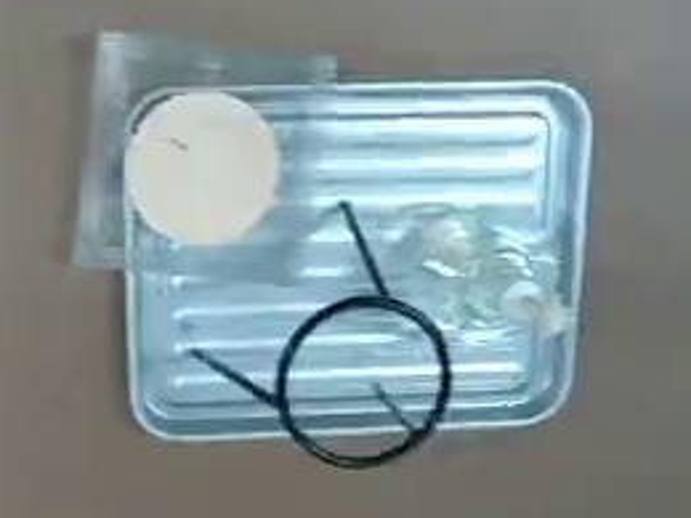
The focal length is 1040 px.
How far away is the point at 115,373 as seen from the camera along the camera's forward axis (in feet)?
1.888

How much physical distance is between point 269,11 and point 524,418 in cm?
27.7

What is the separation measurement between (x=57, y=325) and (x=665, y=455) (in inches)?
14.97

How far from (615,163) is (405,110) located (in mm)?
128

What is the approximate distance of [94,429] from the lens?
0.579 meters

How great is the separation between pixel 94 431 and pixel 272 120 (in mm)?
203

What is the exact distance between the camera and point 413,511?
636 mm

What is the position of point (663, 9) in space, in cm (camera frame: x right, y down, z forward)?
(17.1, -13.6, 60.9)

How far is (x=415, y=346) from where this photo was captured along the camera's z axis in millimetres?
612

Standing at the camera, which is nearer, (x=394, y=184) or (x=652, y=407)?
(x=394, y=184)

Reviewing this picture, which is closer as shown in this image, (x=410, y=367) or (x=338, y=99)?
(x=338, y=99)

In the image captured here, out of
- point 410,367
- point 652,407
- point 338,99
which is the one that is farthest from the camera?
point 652,407

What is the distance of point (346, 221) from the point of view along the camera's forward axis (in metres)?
0.588

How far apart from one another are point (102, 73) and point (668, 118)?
319 millimetres

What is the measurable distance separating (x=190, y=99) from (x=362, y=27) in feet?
0.337

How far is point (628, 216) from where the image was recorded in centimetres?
63.0

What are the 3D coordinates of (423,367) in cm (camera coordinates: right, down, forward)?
(4.4, 6.4, 61.5)

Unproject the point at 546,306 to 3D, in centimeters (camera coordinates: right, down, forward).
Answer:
(11.1, 2.8, 61.1)

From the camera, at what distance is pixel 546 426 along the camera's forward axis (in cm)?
64.5

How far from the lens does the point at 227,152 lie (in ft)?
1.816

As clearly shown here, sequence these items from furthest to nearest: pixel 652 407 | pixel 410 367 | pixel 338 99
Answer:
1. pixel 652 407
2. pixel 410 367
3. pixel 338 99

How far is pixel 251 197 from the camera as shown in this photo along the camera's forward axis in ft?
1.848
